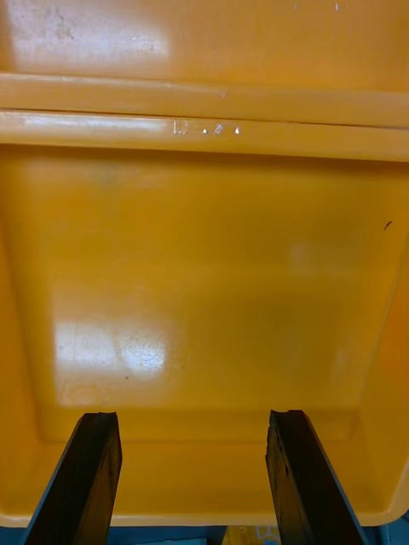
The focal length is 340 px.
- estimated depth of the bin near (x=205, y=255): 0.250 m.
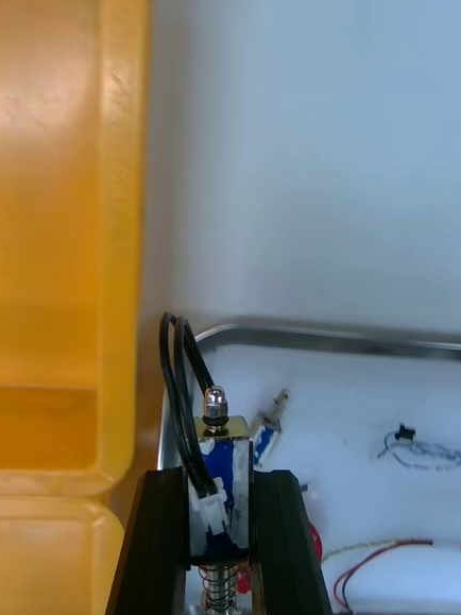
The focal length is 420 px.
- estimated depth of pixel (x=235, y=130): 0.215 m.
